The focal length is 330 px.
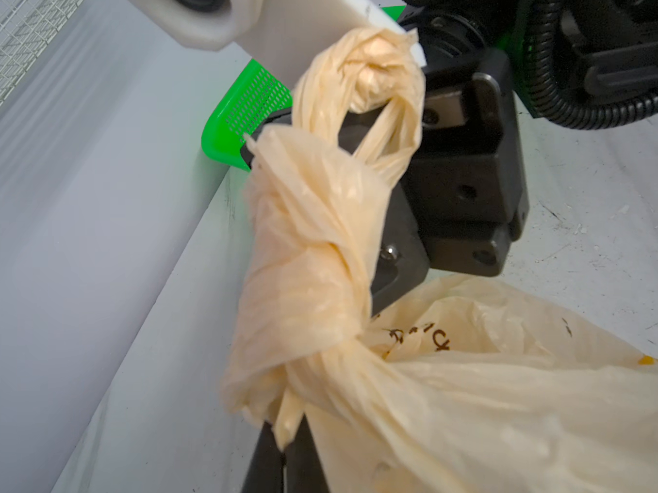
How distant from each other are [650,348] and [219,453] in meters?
0.404

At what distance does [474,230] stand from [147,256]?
508mm

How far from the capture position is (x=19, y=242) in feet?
1.152

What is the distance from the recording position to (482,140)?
0.111 meters

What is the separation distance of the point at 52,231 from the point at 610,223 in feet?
2.001

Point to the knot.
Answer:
[304,279]

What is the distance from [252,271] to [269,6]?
69mm

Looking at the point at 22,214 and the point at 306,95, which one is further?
the point at 22,214

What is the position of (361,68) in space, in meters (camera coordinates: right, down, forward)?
(0.008, -0.046, 0.092)

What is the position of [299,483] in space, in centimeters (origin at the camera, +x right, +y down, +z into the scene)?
(-0.6, 4.5, 6.7)

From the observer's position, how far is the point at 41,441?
0.414 m

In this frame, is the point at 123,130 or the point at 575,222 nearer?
the point at 575,222

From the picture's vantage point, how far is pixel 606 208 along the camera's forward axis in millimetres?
339

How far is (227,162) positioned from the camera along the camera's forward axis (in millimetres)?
430

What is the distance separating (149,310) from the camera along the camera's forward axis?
51.8cm

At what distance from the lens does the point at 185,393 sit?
41.0 centimetres

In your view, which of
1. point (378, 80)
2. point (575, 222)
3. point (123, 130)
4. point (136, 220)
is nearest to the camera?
point (378, 80)

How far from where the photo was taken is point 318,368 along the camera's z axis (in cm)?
7.9
